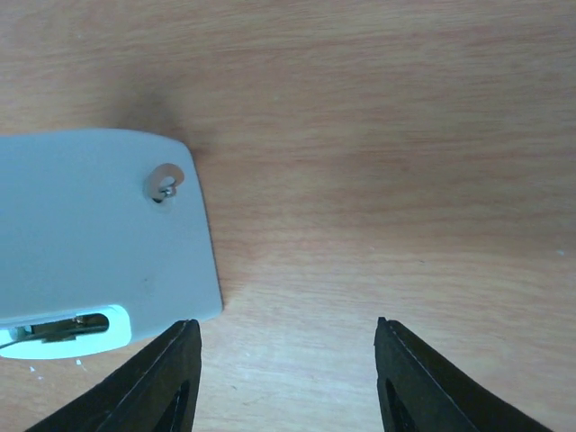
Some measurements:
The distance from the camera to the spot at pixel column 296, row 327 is 18.9 cm.
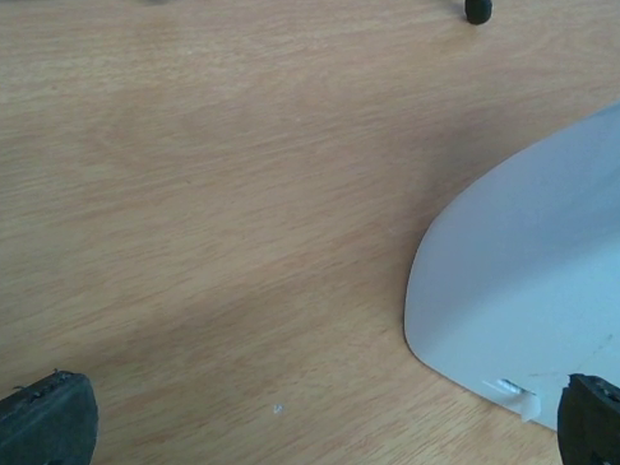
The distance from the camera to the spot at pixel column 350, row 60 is 30.0 cm.
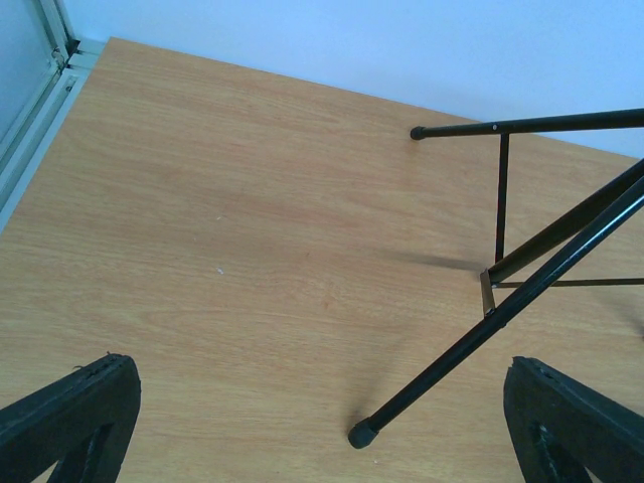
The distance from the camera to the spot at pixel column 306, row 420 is 33.9 cm.
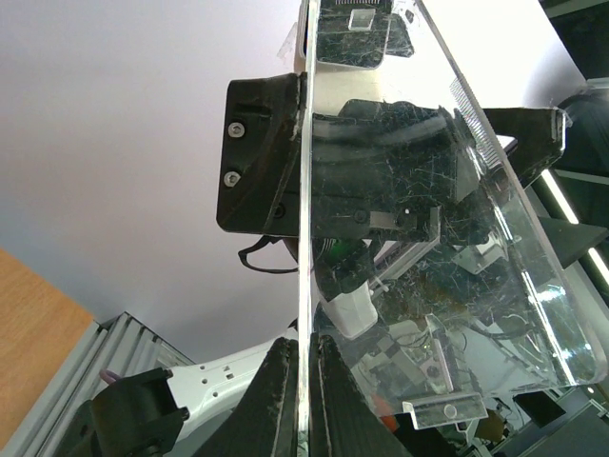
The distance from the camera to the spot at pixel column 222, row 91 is 60.0 cm.
